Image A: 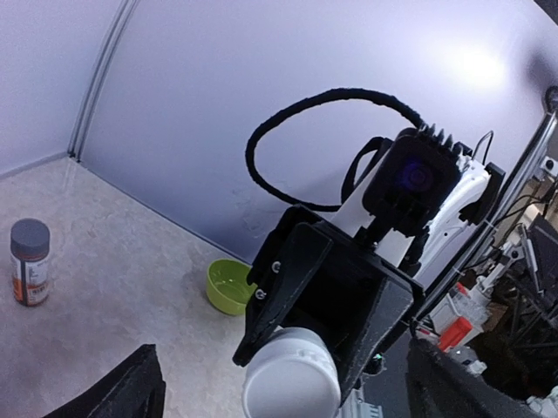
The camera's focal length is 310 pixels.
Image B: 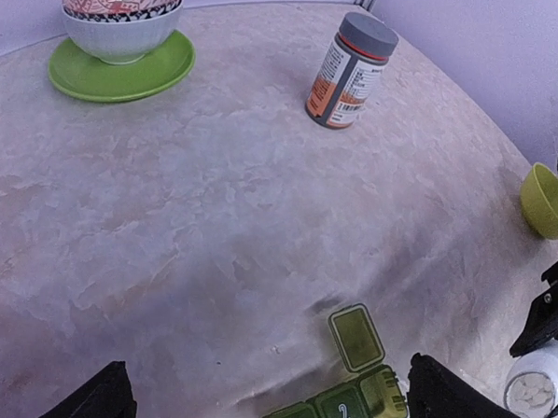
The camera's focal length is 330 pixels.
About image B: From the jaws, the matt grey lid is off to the right as seen in the photo.
